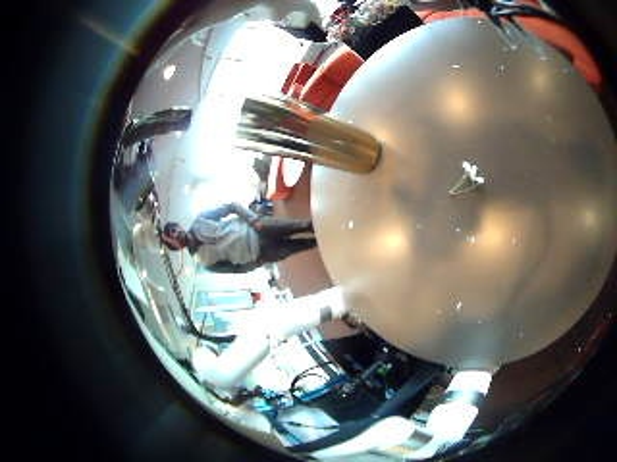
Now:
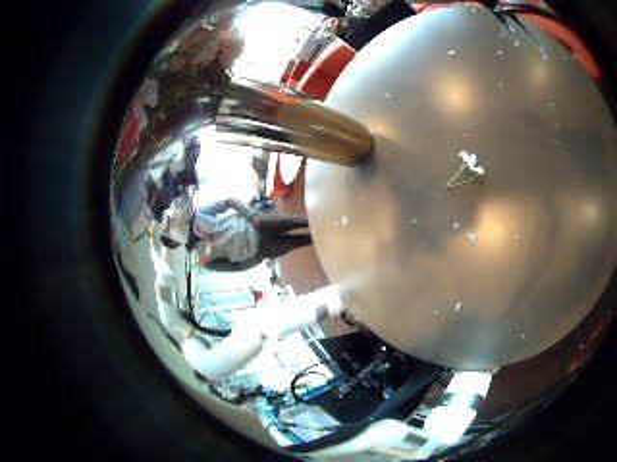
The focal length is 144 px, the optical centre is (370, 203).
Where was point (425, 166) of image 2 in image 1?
[429, 175]
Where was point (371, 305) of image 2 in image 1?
[374, 306]
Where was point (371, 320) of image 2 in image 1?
[374, 321]
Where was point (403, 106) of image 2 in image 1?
[409, 118]
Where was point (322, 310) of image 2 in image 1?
[326, 312]
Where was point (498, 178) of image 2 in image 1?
[498, 187]
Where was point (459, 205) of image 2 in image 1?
[461, 211]
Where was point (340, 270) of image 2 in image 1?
[344, 272]
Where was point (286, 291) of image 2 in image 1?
[284, 293]
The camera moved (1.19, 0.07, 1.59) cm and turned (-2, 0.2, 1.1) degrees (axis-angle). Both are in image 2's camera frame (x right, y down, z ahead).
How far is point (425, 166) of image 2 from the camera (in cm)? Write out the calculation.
Match in image 1: (429, 175)
Lens distortion: small
Without the rotation = (429, 175) rotated by (2, -0.2, -1.1) degrees = (428, 169)
Parallax in x = 428 - 425 = 3 px, too small to triangulate
Depth by eye ~ 22.4 cm
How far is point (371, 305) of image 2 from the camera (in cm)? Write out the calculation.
Match in image 1: (374, 306)
Lens distortion: too large to triangulate
Depth by eye ~ 30.0 cm
